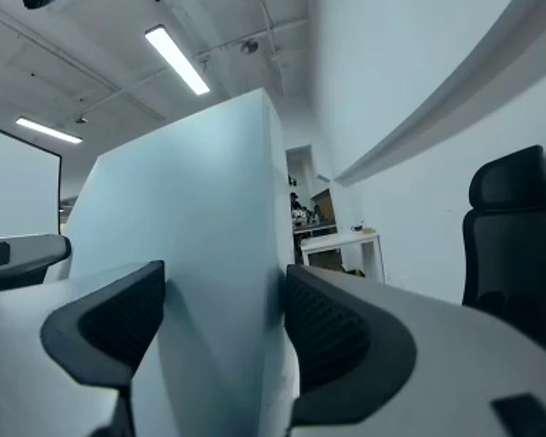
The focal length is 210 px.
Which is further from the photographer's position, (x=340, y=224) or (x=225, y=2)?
(x=340, y=224)

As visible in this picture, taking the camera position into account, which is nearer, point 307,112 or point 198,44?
point 198,44

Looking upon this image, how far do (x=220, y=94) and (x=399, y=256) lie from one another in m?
3.515

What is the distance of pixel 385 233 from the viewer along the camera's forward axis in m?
2.398

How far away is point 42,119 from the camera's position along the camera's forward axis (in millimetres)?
2198

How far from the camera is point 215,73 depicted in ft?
8.077

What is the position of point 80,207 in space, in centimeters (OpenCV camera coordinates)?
(-16.0, 0.0, 13.8)

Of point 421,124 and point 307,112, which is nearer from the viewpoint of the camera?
point 421,124

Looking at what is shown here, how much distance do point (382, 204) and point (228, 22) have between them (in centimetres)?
260.6

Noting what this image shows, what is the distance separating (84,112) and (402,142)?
4.480 m

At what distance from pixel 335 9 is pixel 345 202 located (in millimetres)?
2752

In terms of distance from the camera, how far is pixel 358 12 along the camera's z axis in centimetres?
112.8

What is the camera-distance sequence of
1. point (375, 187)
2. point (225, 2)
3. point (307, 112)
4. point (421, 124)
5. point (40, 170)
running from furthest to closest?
point (307, 112) → point (375, 187) → point (225, 2) → point (421, 124) → point (40, 170)

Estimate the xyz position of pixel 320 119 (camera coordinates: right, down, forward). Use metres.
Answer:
(0.785, -1.507, 3.147)

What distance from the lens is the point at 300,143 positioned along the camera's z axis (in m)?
3.207

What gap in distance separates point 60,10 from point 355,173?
4.022 meters

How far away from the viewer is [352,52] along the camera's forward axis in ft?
5.014

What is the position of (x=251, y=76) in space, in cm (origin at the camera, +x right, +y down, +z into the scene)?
(-25.2, -209.0, 273.1)

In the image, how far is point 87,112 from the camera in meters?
2.534

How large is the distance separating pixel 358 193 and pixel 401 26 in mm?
2280

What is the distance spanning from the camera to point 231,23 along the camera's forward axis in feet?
5.585

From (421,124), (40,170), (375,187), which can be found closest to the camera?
(40,170)

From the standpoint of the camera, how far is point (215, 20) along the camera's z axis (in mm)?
1613
